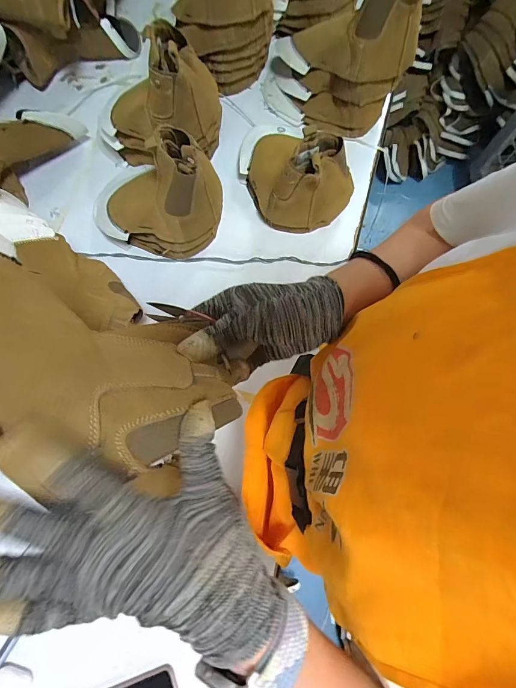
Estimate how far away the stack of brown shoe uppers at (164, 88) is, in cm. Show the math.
Endpoints: (151, 22), (151, 163)
Actual span ≈ 24.6 cm
Span in the image = 163 - 22 = 141 px
Focal length ≈ 350 px
Depth = focal length * actual span / span in the image = 350 * 24.6 / 141 = 61.1 cm
